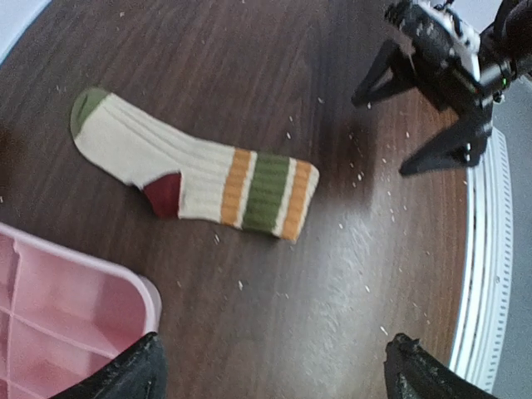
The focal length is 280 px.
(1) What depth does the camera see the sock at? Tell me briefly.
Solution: Maybe 25.5 cm.
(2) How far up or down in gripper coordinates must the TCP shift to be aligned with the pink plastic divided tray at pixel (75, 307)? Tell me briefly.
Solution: It's 8.0 cm down.
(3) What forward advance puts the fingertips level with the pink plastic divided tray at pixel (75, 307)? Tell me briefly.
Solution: Still 8.1 cm.
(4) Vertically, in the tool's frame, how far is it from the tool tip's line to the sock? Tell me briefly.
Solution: Shift 0.7 cm up to line up.
